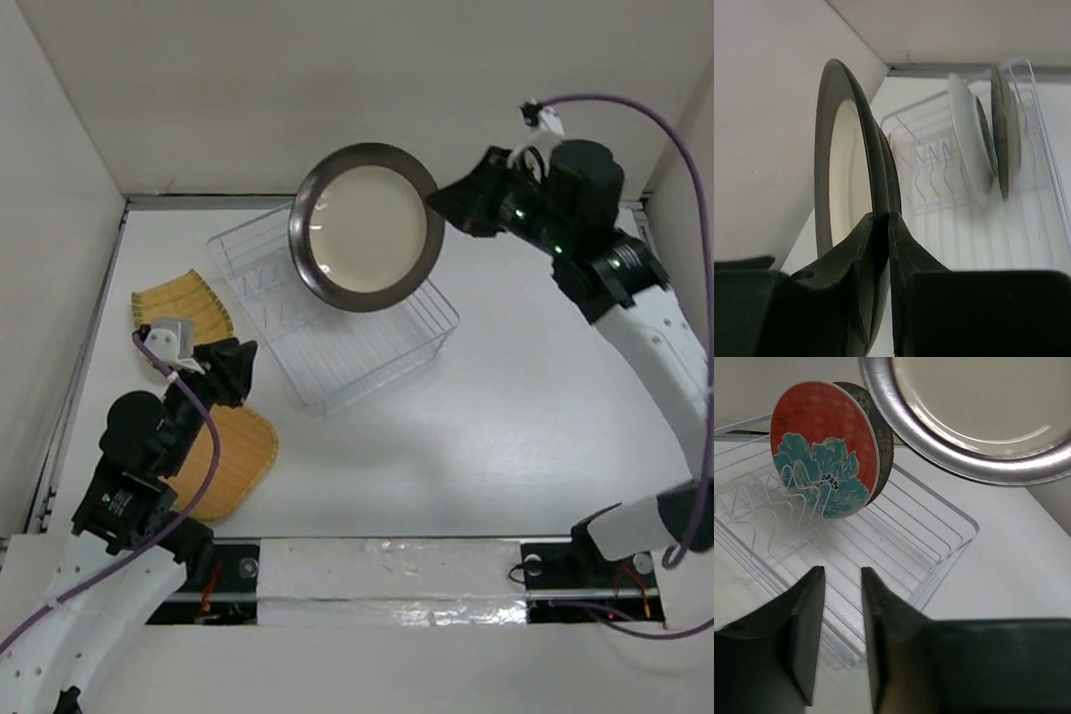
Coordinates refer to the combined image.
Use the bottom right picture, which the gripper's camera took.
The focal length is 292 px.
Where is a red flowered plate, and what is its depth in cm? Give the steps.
Pixel: (825, 457)
Edges: (802, 383), (847, 516)
Size in the image = √((847 − 802)² + (516 − 383)²) = 140 px
Actual size ≈ 20.7 cm
Depth = focal length × actual size / size in the image = 292 × 20.7 / 140 = 43.2 cm
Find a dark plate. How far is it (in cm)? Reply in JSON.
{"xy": [882, 439], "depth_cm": 40.8}
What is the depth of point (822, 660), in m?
0.372
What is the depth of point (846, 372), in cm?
62.3
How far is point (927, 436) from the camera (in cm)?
22.3
